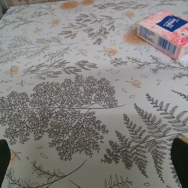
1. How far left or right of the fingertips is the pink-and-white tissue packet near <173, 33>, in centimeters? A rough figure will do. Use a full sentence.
I need to move sideways to line up with the pink-and-white tissue packet near <173, 33>, and the move is 11 centimeters to the right.
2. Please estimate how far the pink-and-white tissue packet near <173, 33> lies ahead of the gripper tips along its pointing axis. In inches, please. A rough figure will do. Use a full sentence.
The approach depth from the fingertips to the pink-and-white tissue packet near <173, 33> is about 6 inches.
